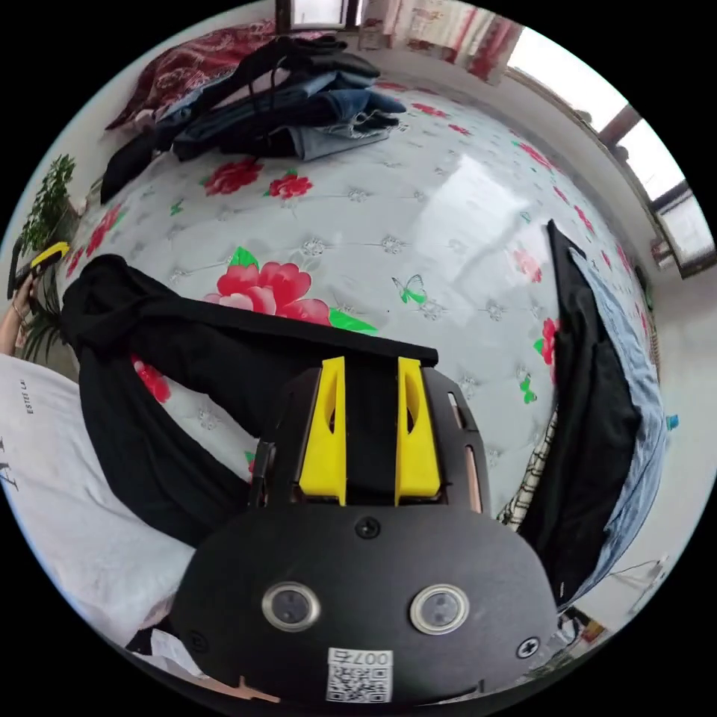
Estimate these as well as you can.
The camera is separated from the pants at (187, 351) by 22.9 centimetres.
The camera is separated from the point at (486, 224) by 31.4 centimetres.
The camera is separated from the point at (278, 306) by 25.9 centimetres.
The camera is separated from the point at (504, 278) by 30.2 centimetres.
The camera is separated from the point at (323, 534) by 4.3 centimetres.
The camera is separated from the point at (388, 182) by 30.5 centimetres.
